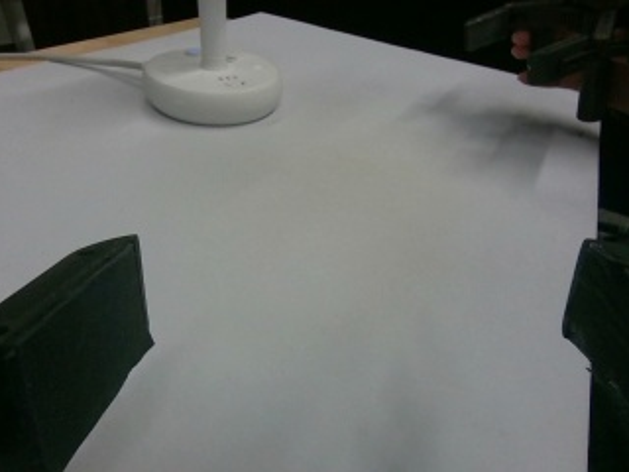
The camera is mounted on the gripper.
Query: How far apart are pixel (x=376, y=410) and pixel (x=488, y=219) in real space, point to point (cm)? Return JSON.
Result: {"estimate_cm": 16.7}
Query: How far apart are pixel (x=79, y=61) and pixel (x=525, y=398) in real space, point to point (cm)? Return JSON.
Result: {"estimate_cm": 47.3}
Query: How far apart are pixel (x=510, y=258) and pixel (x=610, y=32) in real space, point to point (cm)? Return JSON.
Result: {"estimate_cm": 18.0}
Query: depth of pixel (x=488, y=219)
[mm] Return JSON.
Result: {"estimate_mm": 283}
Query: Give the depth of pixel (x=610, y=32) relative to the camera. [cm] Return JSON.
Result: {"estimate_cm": 29.0}
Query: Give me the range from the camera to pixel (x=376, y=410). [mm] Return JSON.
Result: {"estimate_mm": 168}
